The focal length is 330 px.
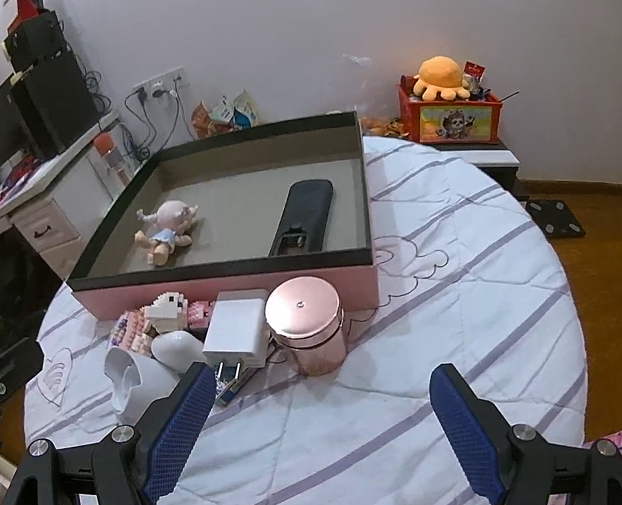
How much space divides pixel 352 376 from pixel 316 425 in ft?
0.122

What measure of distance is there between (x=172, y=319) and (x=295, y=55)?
1042 millimetres

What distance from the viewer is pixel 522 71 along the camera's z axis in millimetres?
878

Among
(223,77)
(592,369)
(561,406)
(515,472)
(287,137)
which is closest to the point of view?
(515,472)

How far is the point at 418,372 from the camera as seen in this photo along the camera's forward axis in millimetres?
178

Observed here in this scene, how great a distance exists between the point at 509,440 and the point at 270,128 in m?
0.368

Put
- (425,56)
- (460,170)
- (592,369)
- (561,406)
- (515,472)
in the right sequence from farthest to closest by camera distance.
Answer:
(425,56), (592,369), (460,170), (561,406), (515,472)

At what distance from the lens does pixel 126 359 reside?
184 millimetres

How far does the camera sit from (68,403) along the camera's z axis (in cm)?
20.1

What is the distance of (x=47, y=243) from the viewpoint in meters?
0.872

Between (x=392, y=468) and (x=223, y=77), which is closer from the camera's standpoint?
(x=392, y=468)

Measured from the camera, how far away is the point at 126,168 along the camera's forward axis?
1.020 meters

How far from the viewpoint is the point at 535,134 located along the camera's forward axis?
41.38 inches

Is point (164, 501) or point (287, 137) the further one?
point (287, 137)

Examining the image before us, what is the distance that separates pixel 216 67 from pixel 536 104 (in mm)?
1214

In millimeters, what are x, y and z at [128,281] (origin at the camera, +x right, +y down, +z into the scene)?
(-141, 19, 222)

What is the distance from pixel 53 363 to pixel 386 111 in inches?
45.26

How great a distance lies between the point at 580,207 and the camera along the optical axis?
1.143m

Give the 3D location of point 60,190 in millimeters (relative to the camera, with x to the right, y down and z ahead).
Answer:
(-797, -218, 799)

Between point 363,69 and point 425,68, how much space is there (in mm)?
193

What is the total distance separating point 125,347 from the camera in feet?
0.680

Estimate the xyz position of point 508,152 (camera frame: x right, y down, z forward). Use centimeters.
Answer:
(62.0, -33.4, 86.2)

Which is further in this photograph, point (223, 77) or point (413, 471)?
point (223, 77)
